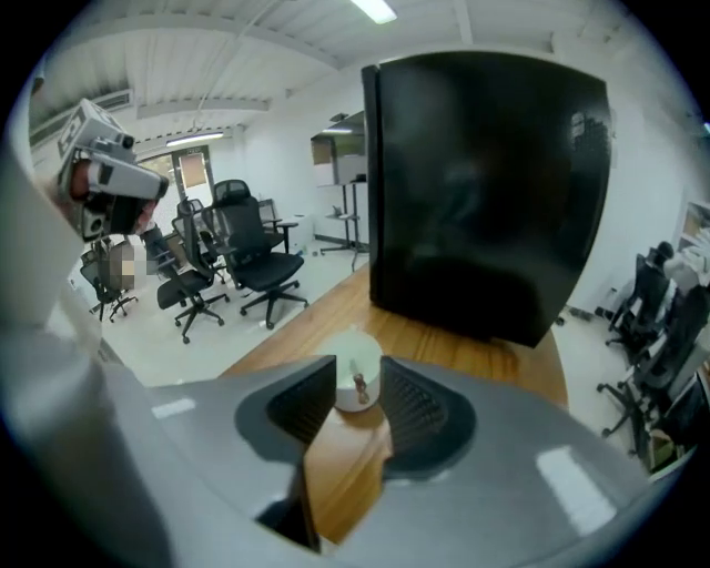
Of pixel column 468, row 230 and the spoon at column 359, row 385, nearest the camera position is the spoon at column 359, row 385.
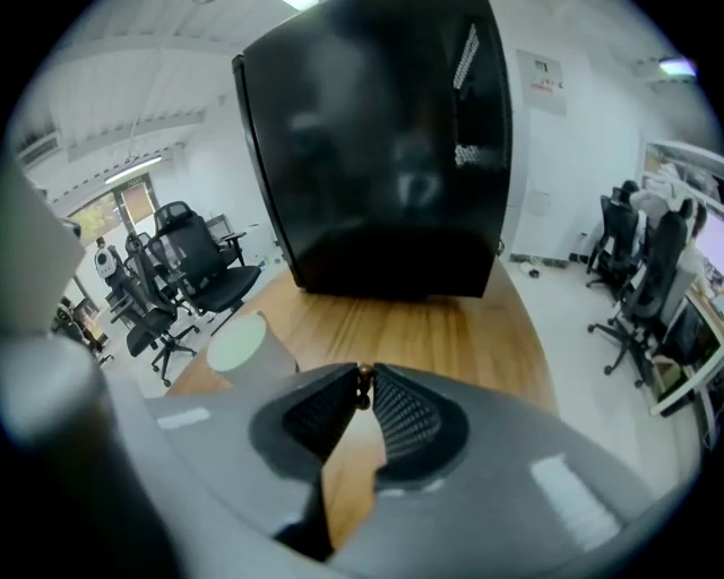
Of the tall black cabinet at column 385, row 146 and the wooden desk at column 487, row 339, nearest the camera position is the tall black cabinet.
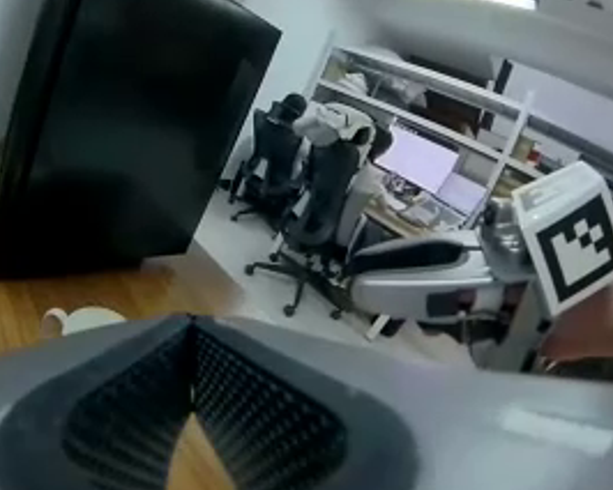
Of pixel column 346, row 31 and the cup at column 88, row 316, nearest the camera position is the cup at column 88, row 316.
